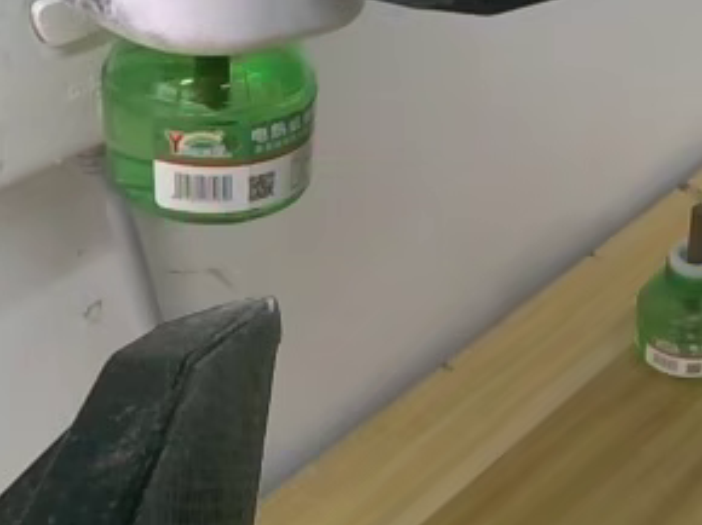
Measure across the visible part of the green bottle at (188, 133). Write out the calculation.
True size ~ 4.1 cm
Edges: (105, 131), (314, 137)
Apparent size = sqrt((314 - 105)**2 + (137 - 131)**2) = 209 px
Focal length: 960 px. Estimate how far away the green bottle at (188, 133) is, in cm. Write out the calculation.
Distance from the camera = focal length * true size / apparent size = 960 * 4.1 / 209 = 18.8 cm
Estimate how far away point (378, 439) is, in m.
0.383
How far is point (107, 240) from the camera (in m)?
0.286
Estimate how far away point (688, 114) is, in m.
0.515
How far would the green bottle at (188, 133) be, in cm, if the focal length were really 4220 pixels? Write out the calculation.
Distance from the camera = focal length * true size / apparent size = 4220 * 4.1 / 209 = 82.8 cm
